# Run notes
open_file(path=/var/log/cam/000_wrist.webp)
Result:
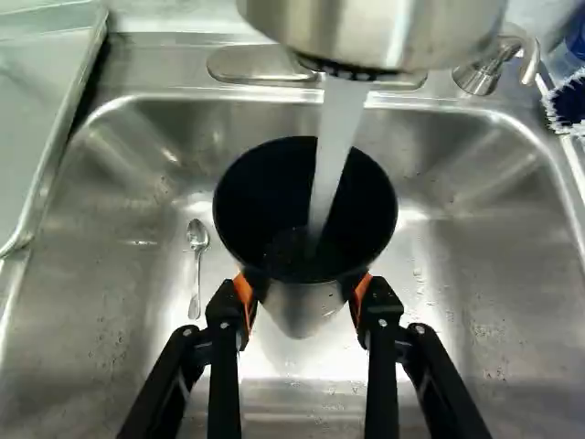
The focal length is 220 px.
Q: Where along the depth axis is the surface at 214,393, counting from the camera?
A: That's 0.090 meters.
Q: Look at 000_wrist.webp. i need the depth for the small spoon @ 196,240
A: Roughly 0.392 meters from the viewpoint.
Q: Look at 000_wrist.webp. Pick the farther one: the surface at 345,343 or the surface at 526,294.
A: Looks like the surface at 345,343.
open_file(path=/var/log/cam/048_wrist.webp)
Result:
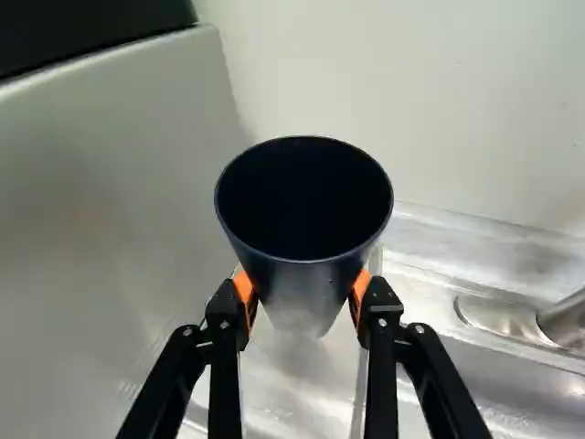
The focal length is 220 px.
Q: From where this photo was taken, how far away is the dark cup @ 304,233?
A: The depth is 0.158 meters.
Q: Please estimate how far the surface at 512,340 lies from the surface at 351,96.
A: Straight line: 0.401 meters.
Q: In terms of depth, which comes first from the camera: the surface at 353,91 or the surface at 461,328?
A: Going with the surface at 353,91.
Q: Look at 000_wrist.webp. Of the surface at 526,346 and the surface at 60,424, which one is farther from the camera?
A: The surface at 526,346 is more distant.
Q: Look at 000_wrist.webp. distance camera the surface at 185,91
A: 0.247 meters from the camera.
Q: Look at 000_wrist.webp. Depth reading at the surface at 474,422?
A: Estimated at 0.078 meters.
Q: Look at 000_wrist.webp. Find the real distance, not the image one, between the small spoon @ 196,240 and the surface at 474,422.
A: I'd say 0.406 meters.
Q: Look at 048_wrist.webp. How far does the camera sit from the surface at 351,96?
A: It's roughly 0.280 meters from the lens.
